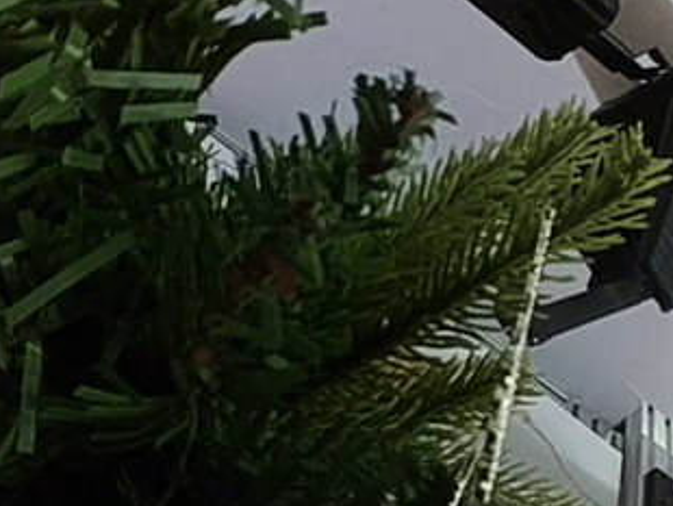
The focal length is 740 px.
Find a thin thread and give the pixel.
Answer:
[524, 324]

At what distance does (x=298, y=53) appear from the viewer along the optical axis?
73.4 centimetres

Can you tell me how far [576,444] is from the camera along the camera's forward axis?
27.51 inches

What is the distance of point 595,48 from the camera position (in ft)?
0.80

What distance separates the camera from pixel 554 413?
716mm

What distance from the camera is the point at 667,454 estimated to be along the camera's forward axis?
741 mm

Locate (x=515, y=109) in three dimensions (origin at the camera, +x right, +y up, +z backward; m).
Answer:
(0.168, 0.138, -0.681)

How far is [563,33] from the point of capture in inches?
9.26

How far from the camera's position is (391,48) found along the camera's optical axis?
0.70m

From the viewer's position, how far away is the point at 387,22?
689 mm

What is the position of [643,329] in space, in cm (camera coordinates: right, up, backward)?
(32.5, -7.8, -73.3)
